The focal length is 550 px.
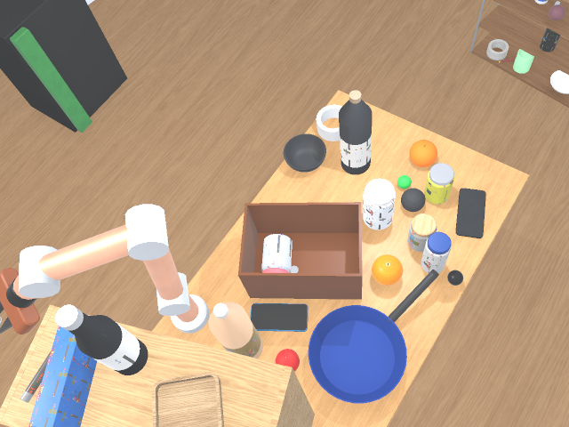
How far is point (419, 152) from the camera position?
5.145 ft

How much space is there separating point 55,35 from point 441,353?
226.4 centimetres

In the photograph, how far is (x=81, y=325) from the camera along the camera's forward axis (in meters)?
0.734

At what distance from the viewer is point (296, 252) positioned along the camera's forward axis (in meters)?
1.541

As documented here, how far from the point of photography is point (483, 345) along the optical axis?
2.250 meters

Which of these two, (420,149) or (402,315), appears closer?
(402,315)

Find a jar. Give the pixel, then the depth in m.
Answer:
(436, 252), 1.345 m

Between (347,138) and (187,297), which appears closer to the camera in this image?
(187,297)

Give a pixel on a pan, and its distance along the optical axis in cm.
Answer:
(361, 350), 139.4 cm

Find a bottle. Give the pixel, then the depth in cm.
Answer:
(104, 340), 78.1 cm

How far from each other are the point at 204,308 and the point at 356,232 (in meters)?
0.465

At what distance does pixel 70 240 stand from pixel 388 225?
1783 mm

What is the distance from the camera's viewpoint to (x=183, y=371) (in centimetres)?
90.2

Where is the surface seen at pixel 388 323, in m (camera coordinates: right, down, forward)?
(0.260, 0.276, 1.388)

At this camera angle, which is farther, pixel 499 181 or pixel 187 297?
pixel 499 181

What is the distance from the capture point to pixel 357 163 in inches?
62.25

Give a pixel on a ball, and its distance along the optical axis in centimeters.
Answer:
(412,199), 150.7 centimeters

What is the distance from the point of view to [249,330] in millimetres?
1256

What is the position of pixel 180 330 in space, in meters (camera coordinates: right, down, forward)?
(-0.273, 0.309, 1.460)

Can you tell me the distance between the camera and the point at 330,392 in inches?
51.81

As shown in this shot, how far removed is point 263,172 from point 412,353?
1.551 meters
